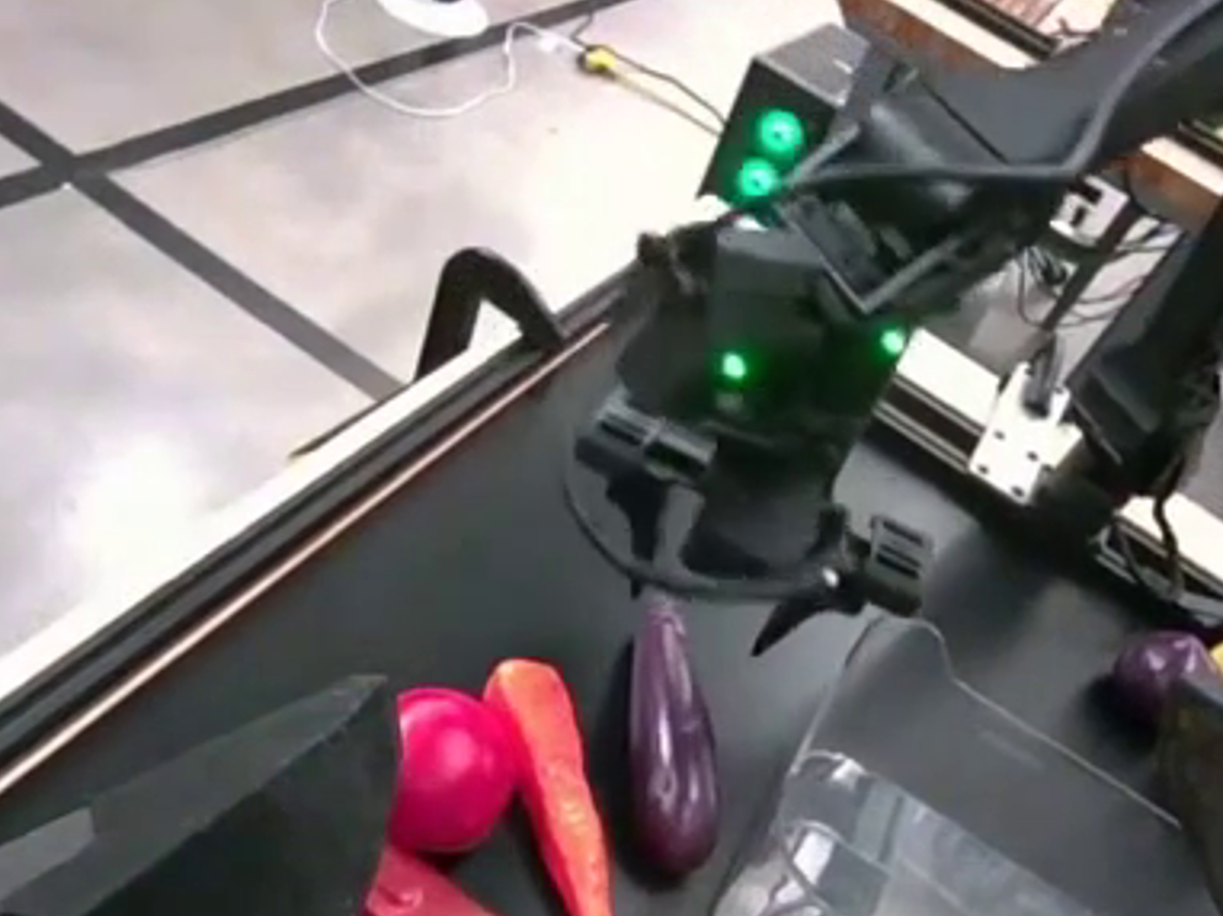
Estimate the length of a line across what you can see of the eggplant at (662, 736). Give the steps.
True size ≈ 4.0 cm
Edge pixels: (633, 739), (713, 733)
Size in the image = √((713 − 633)² + (739 − 733)²) = 80 px
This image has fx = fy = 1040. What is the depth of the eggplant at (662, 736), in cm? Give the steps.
Distance from the camera = focal length × true size / size in the image = 1040 × 4.0 / 80 = 52.0 cm
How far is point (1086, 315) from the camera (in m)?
2.53
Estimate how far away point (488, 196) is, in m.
2.42
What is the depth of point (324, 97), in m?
2.45
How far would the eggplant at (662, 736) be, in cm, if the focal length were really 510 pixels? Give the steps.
Distance from the camera = focal length × true size / size in the image = 510 × 4.0 / 80 = 25.5 cm
